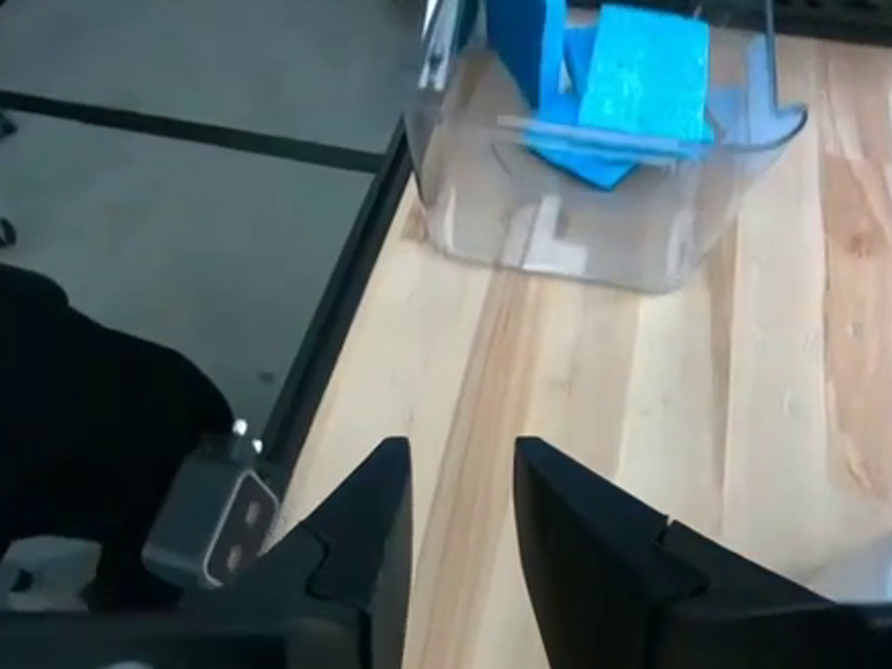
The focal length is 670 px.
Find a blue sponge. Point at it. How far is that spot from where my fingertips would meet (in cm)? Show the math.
Where the fingertips would meet: pixel (478, 474), depth ~ 10.9 cm
Blue sponge: pixel (649, 68), depth ~ 36.6 cm
Ahead = object depth - fingertip depth = 36.6 - 10.9 = 25.7 cm
Right of the fingertips ~ 12.0 cm
Down from the fingertips ~ -18.0 cm
Straight-line distance = sqrt(ahead**2 + right**2 + down**2) = sqrt(25.7**2 + 12.0**2 + (-18.0)**2) = 33.6 cm
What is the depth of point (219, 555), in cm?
24.3
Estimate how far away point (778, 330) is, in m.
0.333
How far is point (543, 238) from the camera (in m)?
0.336
